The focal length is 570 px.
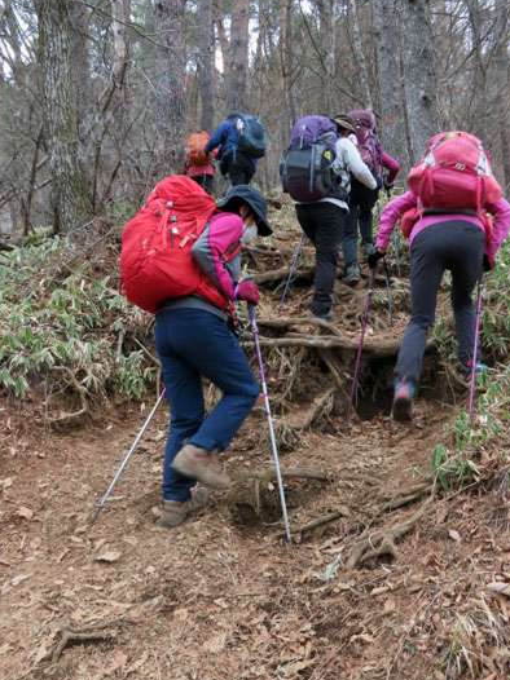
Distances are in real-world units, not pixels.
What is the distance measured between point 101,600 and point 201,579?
0.56 metres

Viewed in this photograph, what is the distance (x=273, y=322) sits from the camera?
5743mm

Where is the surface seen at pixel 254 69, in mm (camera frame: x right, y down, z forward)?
(-5, -9756, 20850)

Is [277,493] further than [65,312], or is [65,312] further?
[65,312]

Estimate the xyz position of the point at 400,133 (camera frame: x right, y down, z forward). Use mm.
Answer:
(2895, -4083, 11325)

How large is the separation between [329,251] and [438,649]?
4.08m

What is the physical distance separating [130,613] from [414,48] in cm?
691

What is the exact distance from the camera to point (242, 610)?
305 centimetres

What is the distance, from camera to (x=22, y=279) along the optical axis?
645 cm

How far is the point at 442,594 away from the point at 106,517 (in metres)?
2.32

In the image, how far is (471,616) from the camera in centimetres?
239

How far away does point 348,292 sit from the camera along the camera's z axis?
653 centimetres

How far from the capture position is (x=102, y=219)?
720 centimetres

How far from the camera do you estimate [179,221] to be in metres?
3.45

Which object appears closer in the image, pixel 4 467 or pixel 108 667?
pixel 108 667

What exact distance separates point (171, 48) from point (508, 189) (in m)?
9.72

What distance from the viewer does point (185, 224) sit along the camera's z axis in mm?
3451

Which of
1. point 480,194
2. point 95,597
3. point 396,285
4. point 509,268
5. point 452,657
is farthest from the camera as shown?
point 396,285

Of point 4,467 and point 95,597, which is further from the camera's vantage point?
point 4,467

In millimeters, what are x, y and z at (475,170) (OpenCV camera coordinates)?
(1494, -1147, 3835)

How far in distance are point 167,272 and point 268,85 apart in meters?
19.8

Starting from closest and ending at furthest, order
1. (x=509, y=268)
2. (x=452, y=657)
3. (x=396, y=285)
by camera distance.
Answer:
(x=452, y=657)
(x=509, y=268)
(x=396, y=285)

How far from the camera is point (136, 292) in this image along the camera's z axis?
3429 millimetres
